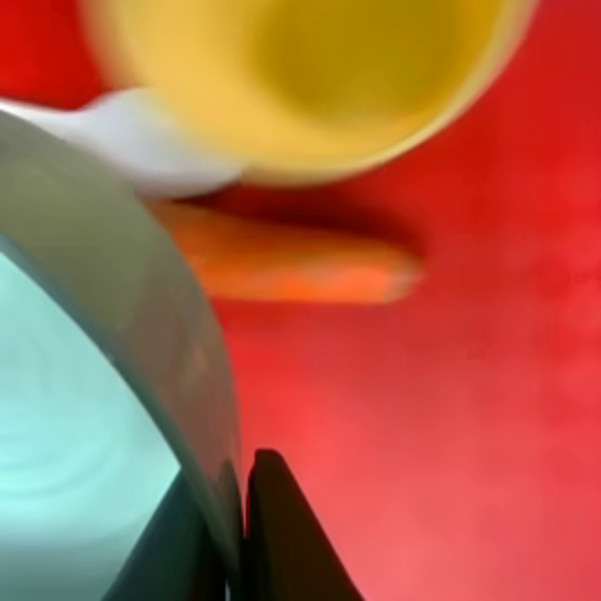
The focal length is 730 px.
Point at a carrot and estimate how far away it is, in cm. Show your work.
Location: (258, 260)
Endpoints: (272, 301), (286, 226)
Apparent size = sqrt((286 - 272)^2 + (301 - 226)^2) = 76 px
True size ≈ 2.1 cm
Distance from the camera = focal length * true size / apparent size = 730 * 2.1 / 76 = 20.2 cm
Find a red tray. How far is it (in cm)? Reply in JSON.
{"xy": [492, 414], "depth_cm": 20.4}
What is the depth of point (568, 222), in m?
0.19
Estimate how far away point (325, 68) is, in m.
0.20
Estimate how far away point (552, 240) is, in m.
0.19
